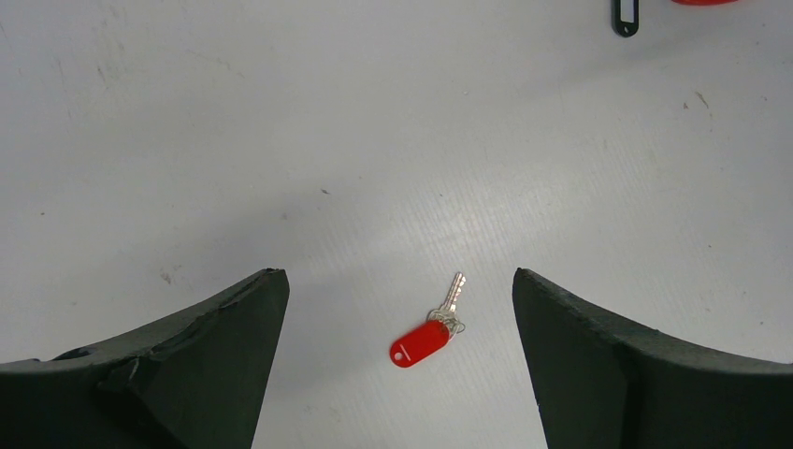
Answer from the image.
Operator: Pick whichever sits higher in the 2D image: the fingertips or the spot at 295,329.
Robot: the fingertips
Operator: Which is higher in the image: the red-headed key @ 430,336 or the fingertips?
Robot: the fingertips
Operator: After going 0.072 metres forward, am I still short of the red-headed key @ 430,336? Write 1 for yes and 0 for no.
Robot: 0
